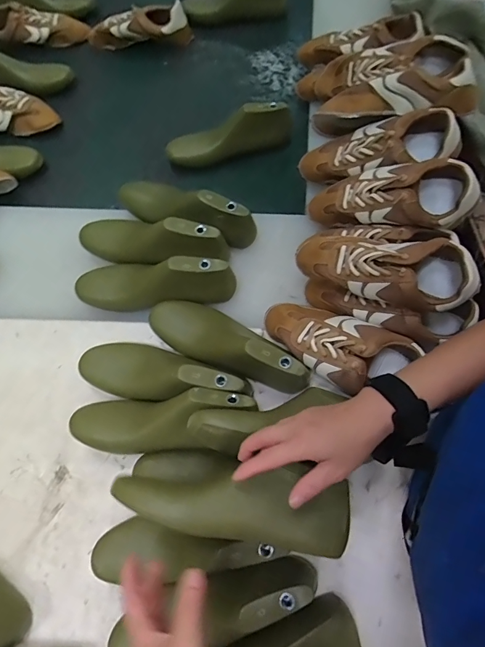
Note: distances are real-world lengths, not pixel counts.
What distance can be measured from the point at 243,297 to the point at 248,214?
0.437 feet

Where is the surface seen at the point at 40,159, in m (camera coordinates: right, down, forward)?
(-0.403, -0.327, 0.792)

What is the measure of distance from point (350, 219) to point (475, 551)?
1.621 feet

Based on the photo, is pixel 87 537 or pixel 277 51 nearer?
pixel 87 537

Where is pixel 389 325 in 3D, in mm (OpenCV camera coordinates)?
(208, 3, 548)

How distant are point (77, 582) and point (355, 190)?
0.672 meters

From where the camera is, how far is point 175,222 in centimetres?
58.2

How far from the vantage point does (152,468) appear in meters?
0.514

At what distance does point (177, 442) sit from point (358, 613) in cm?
30.6

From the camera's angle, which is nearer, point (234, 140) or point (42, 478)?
point (42, 478)

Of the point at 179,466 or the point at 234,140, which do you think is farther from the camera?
the point at 234,140

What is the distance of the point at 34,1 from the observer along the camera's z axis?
1002 mm

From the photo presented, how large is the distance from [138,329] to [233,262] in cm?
19.2

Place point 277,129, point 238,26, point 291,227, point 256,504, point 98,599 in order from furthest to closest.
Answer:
point 238,26 → point 277,129 → point 291,227 → point 98,599 → point 256,504

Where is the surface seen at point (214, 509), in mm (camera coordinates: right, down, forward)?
(-28, 189, 391)

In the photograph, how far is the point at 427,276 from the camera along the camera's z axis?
548 millimetres

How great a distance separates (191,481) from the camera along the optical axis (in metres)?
0.513

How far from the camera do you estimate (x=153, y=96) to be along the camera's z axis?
3.388 ft

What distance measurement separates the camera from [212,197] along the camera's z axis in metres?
0.609

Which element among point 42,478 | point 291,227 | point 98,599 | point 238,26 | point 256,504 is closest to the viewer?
point 256,504

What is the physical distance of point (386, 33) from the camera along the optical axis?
78.9 centimetres

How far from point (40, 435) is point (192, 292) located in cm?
30.6

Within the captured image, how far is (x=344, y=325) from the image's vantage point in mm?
552
